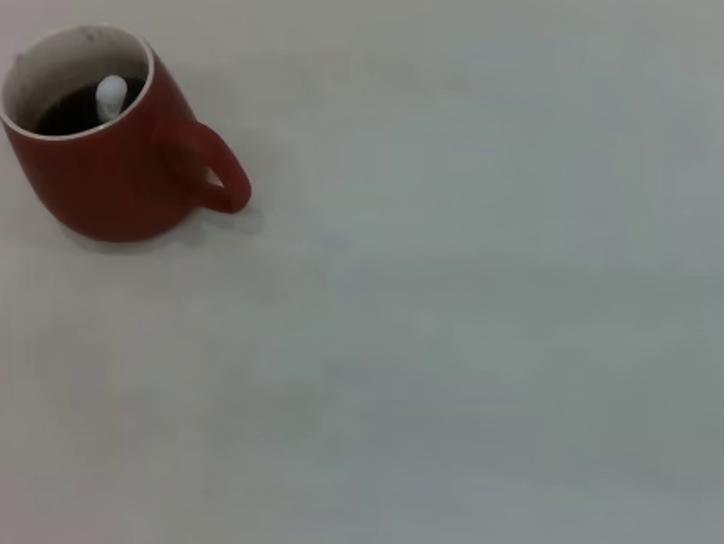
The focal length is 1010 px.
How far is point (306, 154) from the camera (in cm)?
60.6
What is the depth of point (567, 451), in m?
0.514
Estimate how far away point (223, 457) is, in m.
0.517
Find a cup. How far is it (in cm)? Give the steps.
Position in the image: (114, 151)
Edges: (42, 200), (181, 92)
Span in pixels = √((181 - 42)² + (200 - 92)²) = 176 px
True span ≈ 9.6 cm
Distance from the camera = focal length · true span / span in pixels = 1010 · 9.6 / 176 = 55.1 cm
